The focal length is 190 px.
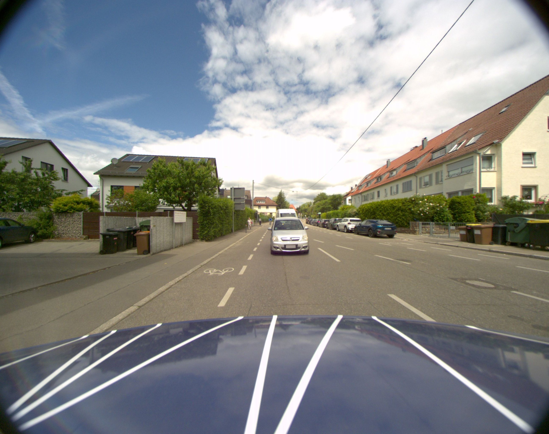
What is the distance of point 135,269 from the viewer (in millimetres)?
6499

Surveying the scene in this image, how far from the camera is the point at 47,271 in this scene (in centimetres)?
613

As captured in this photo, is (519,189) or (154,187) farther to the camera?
(519,189)

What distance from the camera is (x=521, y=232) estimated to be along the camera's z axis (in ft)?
30.2

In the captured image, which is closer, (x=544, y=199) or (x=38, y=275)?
(x=38, y=275)

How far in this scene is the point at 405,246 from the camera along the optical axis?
1147 cm

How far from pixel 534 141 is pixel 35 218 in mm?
38336

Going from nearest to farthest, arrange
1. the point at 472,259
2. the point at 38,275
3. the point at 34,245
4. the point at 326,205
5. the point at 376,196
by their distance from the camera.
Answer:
1. the point at 38,275
2. the point at 472,259
3. the point at 34,245
4. the point at 376,196
5. the point at 326,205

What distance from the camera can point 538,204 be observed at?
1584 cm

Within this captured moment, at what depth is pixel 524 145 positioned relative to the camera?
1619 cm

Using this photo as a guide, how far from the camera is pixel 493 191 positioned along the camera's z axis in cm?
1687

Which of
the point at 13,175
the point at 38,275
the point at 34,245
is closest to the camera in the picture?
the point at 38,275

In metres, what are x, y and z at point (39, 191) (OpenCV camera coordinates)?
(-21.32, -2.54, 17.44)

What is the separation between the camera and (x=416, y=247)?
36.7 ft

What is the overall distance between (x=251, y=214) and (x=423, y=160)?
2714 centimetres

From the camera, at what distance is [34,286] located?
4777 millimetres

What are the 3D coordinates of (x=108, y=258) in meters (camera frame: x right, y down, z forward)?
(-6.91, 1.63, 8.00)

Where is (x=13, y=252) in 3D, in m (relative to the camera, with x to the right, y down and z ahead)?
(-12.71, 1.63, 9.35)

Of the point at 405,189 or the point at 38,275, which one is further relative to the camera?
the point at 405,189

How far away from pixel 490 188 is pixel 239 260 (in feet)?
73.8

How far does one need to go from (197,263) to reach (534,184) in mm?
26521

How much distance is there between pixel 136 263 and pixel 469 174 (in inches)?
1012

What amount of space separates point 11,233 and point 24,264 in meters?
5.88
